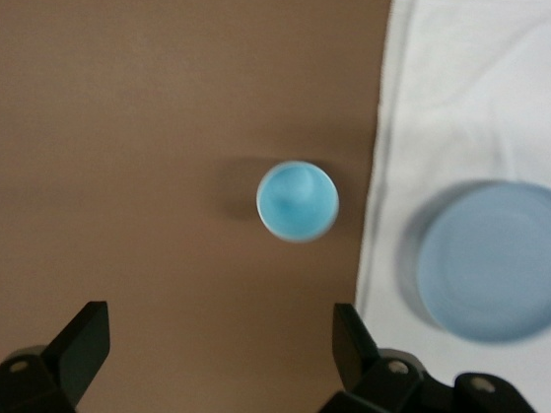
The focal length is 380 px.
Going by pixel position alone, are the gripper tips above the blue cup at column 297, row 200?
no
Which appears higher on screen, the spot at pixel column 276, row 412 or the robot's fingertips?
the robot's fingertips
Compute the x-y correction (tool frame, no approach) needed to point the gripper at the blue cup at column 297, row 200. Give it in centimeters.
right 6.8 centimetres, up 1.7 centimetres
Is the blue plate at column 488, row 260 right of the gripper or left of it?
right
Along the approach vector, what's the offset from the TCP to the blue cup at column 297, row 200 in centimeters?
roughly 26.2 centimetres
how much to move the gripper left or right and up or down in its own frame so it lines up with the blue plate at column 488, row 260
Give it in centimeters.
right 29.9 centimetres, down 5.7 centimetres
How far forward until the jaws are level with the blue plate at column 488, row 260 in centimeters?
roughly 28.1 centimetres
